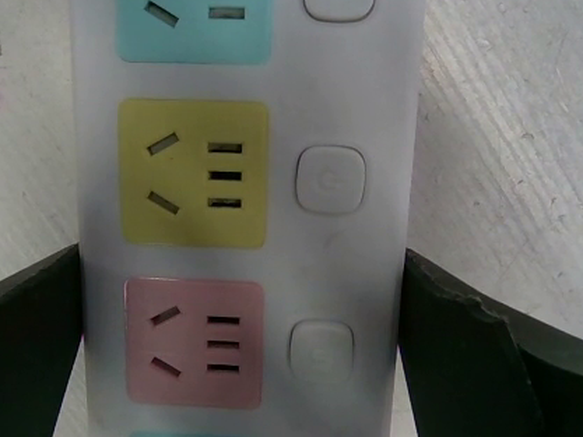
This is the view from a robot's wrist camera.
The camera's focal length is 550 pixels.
farther object (pixel column 0, row 207 | pixel column 147, row 390)	Pixel column 0, row 207
pixel column 183, row 404 camera depth	13.7 cm
camera depth of pixel column 301, row 123	12.1 cm
estimated 3D distance, pixel column 301, row 123 to pixel column 443, row 416	6.7 cm
